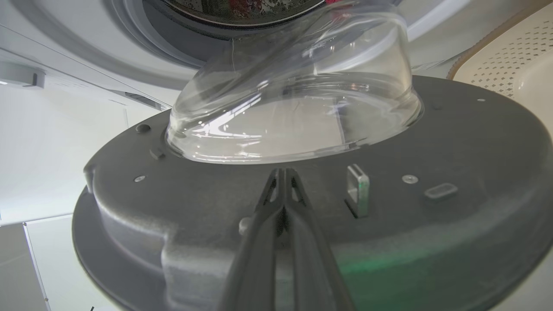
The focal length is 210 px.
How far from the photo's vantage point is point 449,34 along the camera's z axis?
253 millimetres

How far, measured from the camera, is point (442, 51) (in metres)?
0.29

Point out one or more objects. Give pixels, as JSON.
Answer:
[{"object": "latch", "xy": [357, 190]}]
